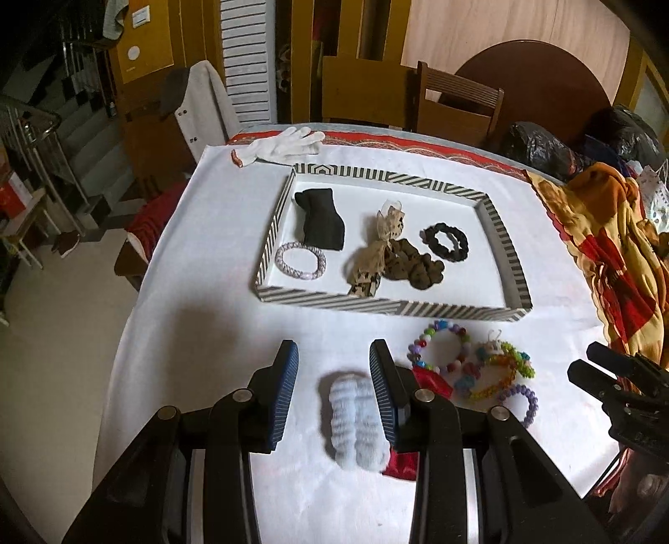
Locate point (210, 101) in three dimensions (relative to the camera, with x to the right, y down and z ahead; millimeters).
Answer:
(-443, -641, 670)

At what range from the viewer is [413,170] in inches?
17.67

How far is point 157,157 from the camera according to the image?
30.18 inches

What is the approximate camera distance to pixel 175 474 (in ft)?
0.142

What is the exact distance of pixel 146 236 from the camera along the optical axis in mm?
731

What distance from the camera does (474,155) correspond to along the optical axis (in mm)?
534

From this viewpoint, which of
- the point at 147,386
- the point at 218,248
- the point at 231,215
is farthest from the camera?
the point at 231,215

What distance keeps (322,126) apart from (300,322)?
0.494 meters

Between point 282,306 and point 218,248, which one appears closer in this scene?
point 282,306

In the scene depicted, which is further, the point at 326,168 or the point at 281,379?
the point at 326,168

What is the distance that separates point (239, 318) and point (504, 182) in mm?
614

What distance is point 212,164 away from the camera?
429mm

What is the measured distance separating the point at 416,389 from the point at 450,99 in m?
1.264

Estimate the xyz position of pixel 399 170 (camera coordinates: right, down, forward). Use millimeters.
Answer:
(122, -209, 444)

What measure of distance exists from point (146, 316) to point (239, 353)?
0.451 ft

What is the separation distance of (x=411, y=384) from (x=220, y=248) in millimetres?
303

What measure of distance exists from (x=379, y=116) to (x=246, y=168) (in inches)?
28.01

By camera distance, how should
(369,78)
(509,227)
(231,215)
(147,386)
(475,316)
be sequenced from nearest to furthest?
1. (147,386)
2. (475,316)
3. (231,215)
4. (509,227)
5. (369,78)

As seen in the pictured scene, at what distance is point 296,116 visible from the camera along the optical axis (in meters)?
0.927

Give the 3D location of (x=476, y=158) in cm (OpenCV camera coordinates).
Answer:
(36.0, -31.1, 52.8)

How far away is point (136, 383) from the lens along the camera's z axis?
208 mm

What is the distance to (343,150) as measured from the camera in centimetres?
46.9
